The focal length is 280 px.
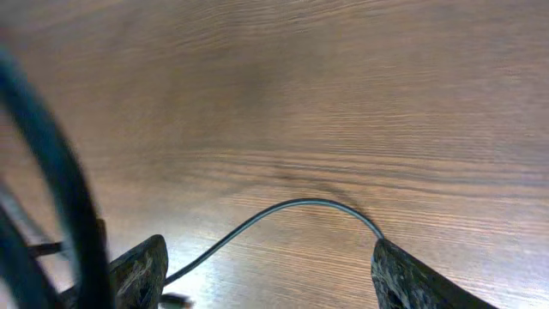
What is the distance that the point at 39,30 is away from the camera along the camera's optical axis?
20.61 inches

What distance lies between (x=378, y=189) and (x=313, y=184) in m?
0.062

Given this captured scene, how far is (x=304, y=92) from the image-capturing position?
0.295 meters

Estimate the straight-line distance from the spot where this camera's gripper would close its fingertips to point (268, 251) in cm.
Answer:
21.5

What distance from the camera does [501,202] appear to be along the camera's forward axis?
0.219 m

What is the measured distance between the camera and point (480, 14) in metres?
0.235

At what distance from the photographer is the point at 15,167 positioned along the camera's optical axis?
51.9 cm

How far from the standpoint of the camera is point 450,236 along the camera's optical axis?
232mm

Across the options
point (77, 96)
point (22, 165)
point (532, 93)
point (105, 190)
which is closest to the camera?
point (532, 93)

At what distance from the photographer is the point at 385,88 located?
262 mm

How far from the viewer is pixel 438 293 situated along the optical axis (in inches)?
2.40

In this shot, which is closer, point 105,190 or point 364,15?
point 364,15

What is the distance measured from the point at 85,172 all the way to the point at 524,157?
53.9 cm

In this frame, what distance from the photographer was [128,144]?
1.311 ft

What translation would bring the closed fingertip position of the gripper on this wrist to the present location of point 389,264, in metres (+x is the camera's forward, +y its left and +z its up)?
(-0.012, -0.035, 0.001)

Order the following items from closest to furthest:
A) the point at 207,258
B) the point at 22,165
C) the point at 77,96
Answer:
the point at 207,258 → the point at 77,96 → the point at 22,165

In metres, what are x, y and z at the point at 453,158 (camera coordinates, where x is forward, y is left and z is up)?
(0.235, -0.154, -0.004)

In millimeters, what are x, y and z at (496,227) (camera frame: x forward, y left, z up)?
(219, -178, -59)

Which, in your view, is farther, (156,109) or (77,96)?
(77,96)

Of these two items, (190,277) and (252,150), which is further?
(190,277)

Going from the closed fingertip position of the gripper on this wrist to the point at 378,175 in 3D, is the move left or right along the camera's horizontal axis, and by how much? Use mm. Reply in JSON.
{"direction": "right", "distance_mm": 99}

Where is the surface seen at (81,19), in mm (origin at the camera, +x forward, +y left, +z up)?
(472, 326, 229)

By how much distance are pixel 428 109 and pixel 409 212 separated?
0.305ft

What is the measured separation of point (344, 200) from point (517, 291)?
0.474ft

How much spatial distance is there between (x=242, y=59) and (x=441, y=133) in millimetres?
224

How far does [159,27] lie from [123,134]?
162mm

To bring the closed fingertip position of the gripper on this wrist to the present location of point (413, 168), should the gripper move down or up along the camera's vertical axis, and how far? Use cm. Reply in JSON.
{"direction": "up", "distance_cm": 2.1}
